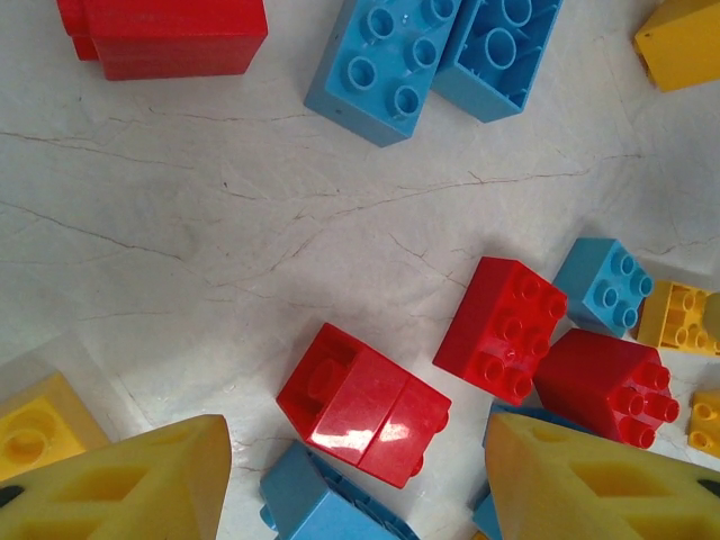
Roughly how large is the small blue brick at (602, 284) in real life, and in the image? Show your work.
Physical size ≈ 3.9 cm
Opposite edges: (582, 327), (622, 246)
Size in pixels = √((622 − 582)² + (327 − 246)²) = 90 px
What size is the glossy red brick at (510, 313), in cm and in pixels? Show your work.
Physical size ≈ 4.7 cm
Opposite edges: (477, 386), (531, 270)
Size in pixels = √((531 − 477)² + (386 − 270)²) = 128 px
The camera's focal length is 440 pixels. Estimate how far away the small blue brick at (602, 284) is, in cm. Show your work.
Depth = focal length × physical size ÷ size in pixels = 440 × 3.9 ÷ 90 = 19.1 cm
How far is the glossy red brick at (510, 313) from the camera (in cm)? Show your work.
Depth = focal length × physical size ÷ size in pixels = 440 × 4.7 ÷ 128 = 16.2 cm
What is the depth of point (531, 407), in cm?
19.7
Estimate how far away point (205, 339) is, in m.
0.137
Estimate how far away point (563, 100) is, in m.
0.187
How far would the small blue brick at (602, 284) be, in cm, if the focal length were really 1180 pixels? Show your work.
Depth = focal length × physical size ÷ size in pixels = 1180 × 3.9 ÷ 90 = 51.1 cm
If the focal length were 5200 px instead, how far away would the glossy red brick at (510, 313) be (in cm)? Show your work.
Depth = focal length × physical size ÷ size in pixels = 5200 × 4.7 ÷ 128 = 190.9 cm
